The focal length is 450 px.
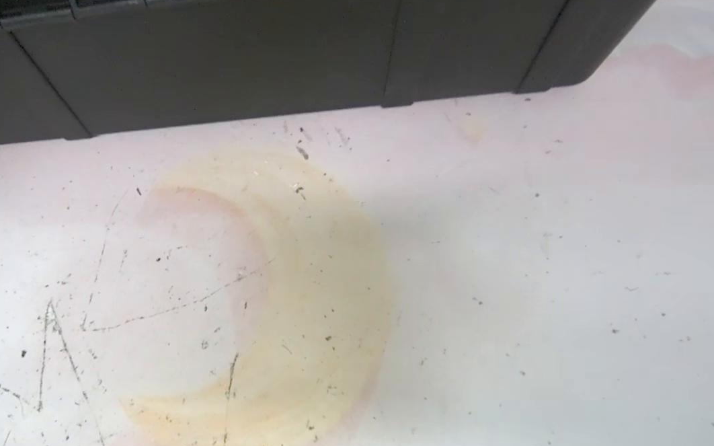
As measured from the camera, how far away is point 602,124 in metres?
0.270

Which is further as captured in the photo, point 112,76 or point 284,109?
point 284,109

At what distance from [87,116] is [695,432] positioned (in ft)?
1.013

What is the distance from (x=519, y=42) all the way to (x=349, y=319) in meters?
0.142

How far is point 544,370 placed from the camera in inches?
8.49

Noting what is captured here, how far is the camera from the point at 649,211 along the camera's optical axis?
25.1cm

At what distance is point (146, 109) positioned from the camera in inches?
9.06

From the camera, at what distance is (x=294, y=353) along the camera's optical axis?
8.17 inches

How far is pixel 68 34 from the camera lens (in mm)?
171

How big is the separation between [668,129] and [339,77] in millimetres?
168

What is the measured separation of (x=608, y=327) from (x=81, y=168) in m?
0.277

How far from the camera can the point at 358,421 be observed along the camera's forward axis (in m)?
0.199

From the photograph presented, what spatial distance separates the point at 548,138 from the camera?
26.4cm

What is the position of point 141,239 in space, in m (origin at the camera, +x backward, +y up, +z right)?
(-0.223, -0.008, -0.116)

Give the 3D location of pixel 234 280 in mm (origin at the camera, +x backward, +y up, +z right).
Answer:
(-219, -27, -62)

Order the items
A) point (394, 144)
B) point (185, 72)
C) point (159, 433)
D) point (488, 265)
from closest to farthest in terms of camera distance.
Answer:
point (159, 433) < point (185, 72) < point (488, 265) < point (394, 144)

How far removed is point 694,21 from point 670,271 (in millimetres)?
146

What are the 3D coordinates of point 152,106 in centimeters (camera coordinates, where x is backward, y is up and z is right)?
(-22.7, 5.9, -11.1)

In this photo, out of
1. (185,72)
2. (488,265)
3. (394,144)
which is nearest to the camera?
(185,72)

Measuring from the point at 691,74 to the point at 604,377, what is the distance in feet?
0.545

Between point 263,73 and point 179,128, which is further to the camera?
point 179,128

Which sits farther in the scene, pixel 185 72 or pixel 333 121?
pixel 333 121

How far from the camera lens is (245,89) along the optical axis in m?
0.228
